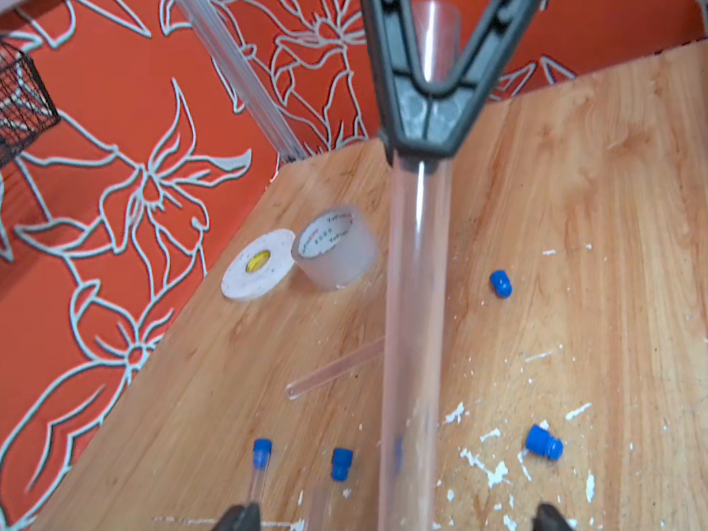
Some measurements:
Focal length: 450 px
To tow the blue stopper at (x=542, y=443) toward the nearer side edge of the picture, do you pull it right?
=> yes
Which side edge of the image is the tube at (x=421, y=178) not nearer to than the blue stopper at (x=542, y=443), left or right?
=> right
